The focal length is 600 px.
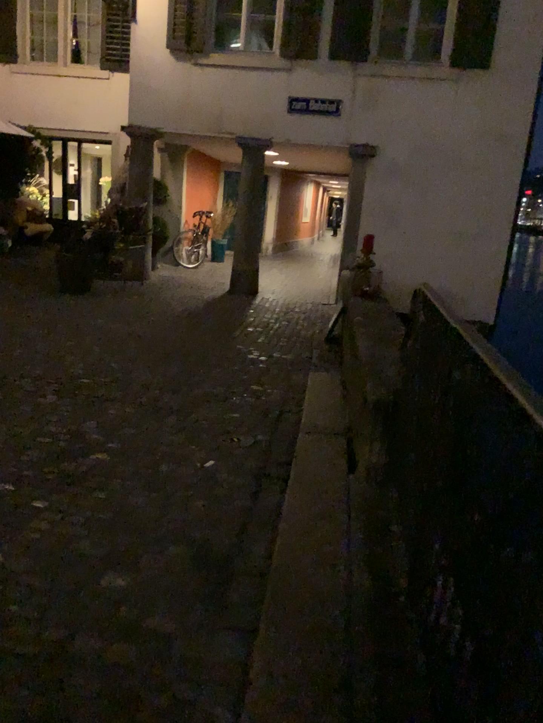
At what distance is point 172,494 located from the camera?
2.88m

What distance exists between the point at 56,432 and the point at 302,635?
6.70 feet

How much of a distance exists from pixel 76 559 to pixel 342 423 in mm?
2027

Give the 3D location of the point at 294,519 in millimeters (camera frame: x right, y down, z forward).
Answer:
(103, 725, 2607)

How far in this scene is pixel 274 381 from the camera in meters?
4.93

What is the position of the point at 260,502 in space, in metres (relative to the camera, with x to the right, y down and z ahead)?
(-0.05, 0.73, 2.92)

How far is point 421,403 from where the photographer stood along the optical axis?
2.36m

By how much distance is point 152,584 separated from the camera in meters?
2.15

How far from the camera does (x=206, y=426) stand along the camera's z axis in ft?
12.5

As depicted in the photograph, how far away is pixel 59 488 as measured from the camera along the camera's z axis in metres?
2.78

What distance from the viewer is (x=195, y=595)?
213 cm

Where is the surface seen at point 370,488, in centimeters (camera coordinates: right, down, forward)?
(49, 67, 294)

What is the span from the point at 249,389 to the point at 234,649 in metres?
2.82

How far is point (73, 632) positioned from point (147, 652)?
0.24 metres

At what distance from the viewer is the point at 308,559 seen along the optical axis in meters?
2.31

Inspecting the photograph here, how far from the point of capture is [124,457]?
10.5 ft
